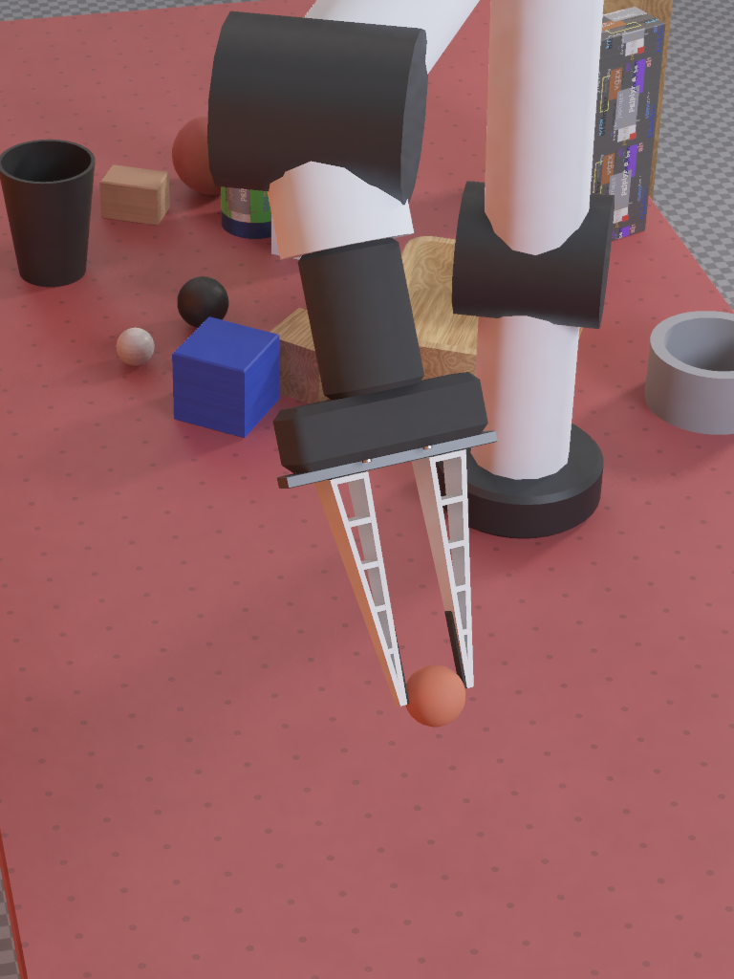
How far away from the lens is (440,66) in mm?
2275

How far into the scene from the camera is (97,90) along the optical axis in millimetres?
2216

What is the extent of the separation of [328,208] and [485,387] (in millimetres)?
456

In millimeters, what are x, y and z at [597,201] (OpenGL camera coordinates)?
(148, 185, -1561)

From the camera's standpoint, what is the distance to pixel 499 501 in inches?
64.34

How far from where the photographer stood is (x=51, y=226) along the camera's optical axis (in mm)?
1881

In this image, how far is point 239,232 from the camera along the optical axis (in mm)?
1991

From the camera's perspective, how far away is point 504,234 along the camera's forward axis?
1545 millimetres

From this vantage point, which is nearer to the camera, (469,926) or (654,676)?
(469,926)

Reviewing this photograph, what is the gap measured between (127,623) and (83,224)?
0.450 m

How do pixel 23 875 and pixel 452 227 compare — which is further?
pixel 452 227

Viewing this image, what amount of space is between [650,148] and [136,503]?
22.32 inches

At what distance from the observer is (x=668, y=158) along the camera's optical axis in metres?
3.586

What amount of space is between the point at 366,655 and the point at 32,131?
790mm

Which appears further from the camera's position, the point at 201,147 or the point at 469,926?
the point at 201,147

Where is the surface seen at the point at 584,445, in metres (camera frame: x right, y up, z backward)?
(0.151, 0.030, -1.686)

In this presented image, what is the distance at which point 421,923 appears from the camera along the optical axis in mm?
1350
